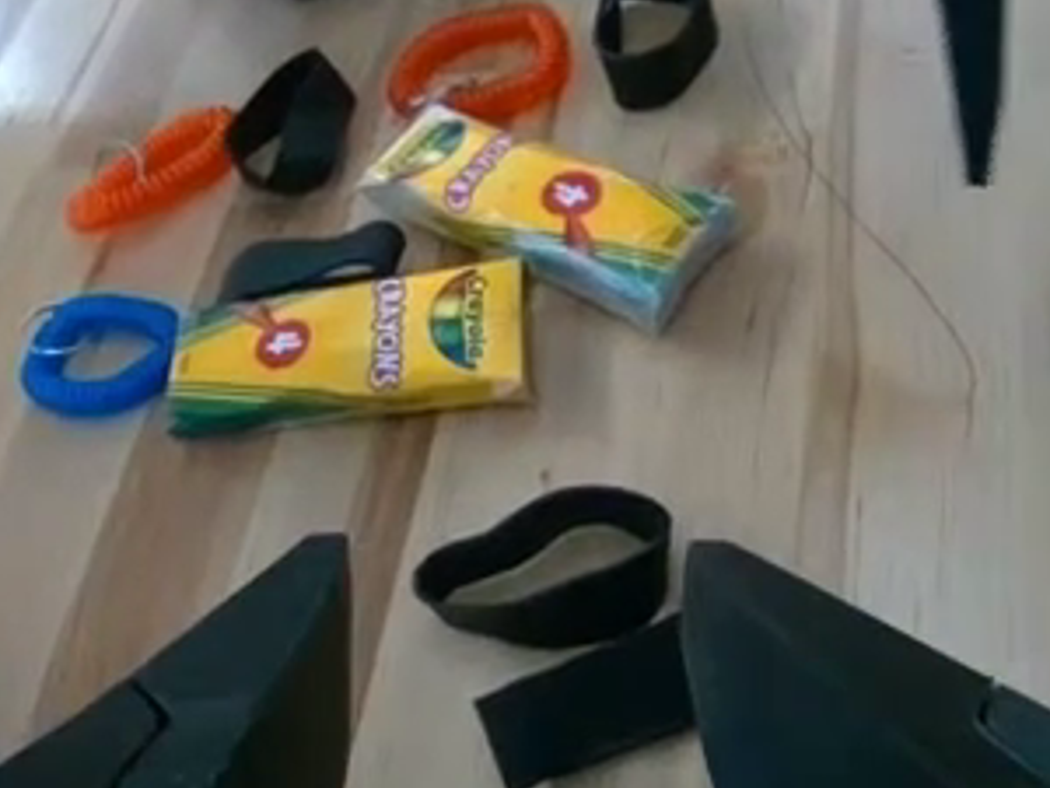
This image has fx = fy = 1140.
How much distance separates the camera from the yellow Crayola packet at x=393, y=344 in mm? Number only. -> 282
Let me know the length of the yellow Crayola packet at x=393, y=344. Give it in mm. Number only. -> 94
